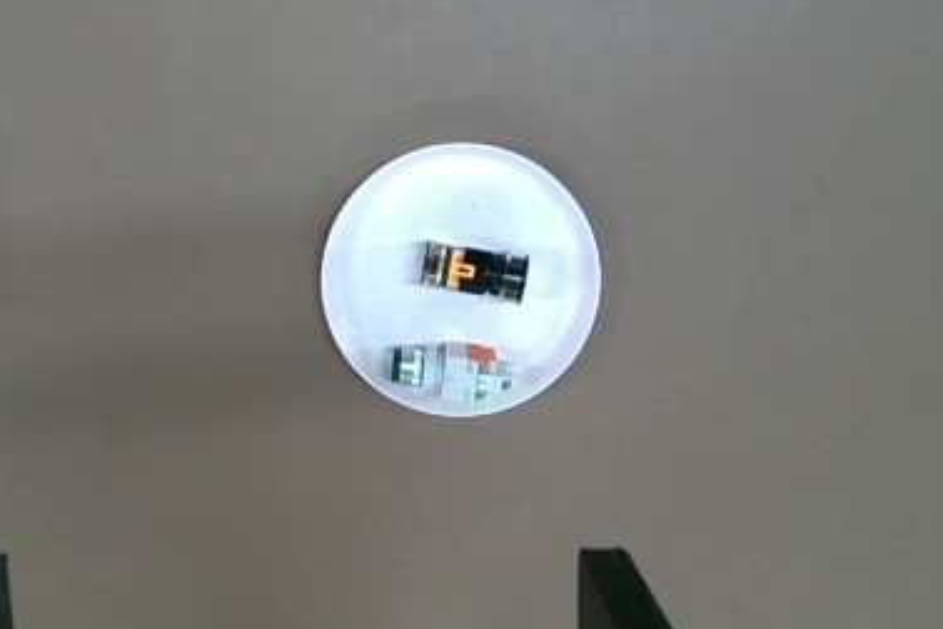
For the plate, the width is 19 centimetres.
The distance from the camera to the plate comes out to 65 centimetres.
